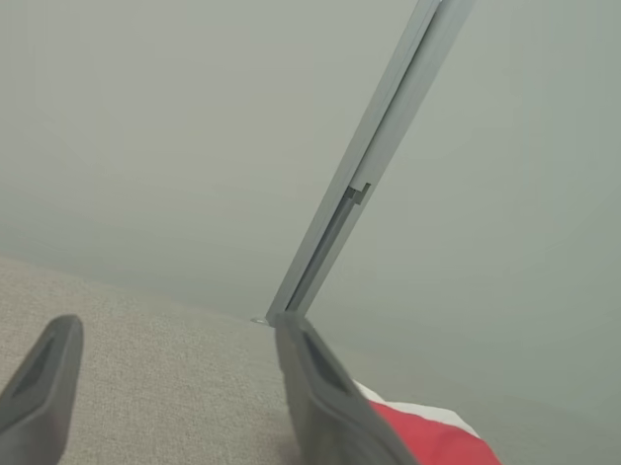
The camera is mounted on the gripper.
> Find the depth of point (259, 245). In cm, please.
Somewhere near 75.3 centimetres.
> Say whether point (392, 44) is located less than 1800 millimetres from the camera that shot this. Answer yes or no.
Yes.
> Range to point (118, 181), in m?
Roughly 0.643 metres from the viewpoint.
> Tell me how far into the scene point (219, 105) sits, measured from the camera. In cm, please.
Around 66.1 centimetres.
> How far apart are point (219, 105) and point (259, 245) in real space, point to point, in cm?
21.5 centimetres
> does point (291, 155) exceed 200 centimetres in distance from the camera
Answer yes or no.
No.
